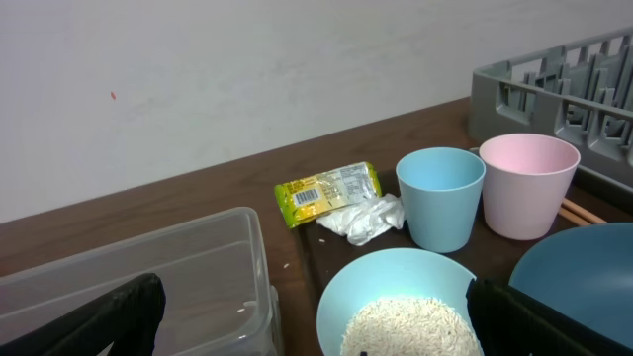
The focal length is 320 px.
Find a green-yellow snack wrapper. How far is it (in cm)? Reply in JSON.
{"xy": [311, 196], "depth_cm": 37.9}
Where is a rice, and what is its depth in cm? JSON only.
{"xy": [407, 325], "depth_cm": 24.1}
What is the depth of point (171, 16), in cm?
48.2
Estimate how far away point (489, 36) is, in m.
0.60
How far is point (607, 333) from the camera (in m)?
0.22
